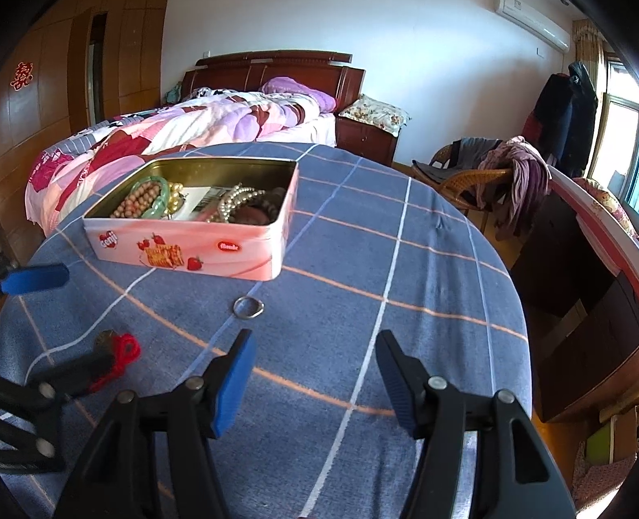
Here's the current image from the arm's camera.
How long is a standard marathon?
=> A standard marathon is about 42.2 kilometres long.
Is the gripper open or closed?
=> The gripper is open.
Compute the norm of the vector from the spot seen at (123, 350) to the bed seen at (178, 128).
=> 888 mm
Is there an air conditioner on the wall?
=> Yes, high on the wall.
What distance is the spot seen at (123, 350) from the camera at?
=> 111 mm
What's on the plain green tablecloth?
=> The cloth is actually blue with a plaid pattern; a tin and a ring are on it.
